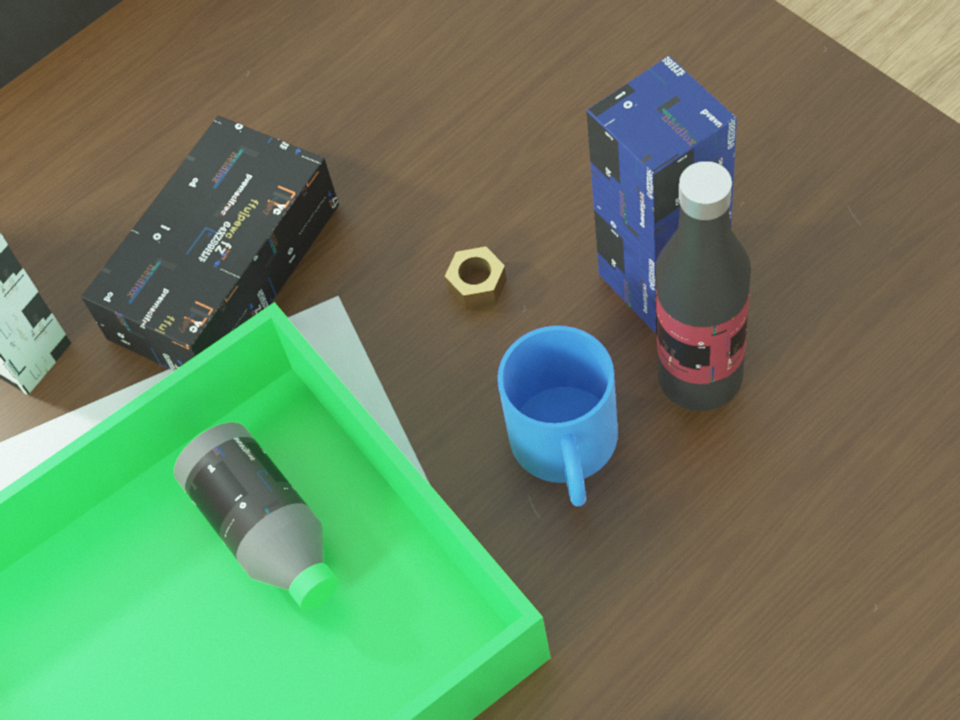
<question>For this image, determine the depth of the nut near (471, 265).
[a] 152.7 inches
[b] 47.1 inches
[c] 84.8 inches</question>
<answer>[b] 47.1 inches</answer>
<question>For this image, determine the depth of the box near (649, 170).
[a] 66.0 inches
[b] 23.3 inches
[c] 39.2 inches</question>
<answer>[c] 39.2 inches</answer>
<question>For this image, determine the depth of the spot at pixel (52, 318).
[a] 23.7 inches
[b] 176.1 inches
[c] 46.3 inches
[d] 90.3 inches</question>
<answer>[c] 46.3 inches</answer>
<question>For this image, determine the depth of the bottle near (256, 512).
[a] 41.5 inches
[b] 62.7 inches</question>
<answer>[a] 41.5 inches</answer>
<question>For this image, determine the depth of the spot at pixel (653, 305).
[a] 44.5 inches
[b] 141.1 inches
[c] 251.3 inches
[d] 79.3 inches</question>
<answer>[a] 44.5 inches</answer>
<question>For this image, determine the depth of the spot at pixel (703, 671).
[a] 86.9 inches
[b] 40.7 inches
[c] 185.3 inches</question>
<answer>[b] 40.7 inches</answer>
<question>Guess how far the spot at pixel (270, 301) is from the lens.
[a] 47.5 inches
[b] 27.1 inches
[c] 15.5 inches
[d] 83.2 inches</question>
<answer>[a] 47.5 inches</answer>
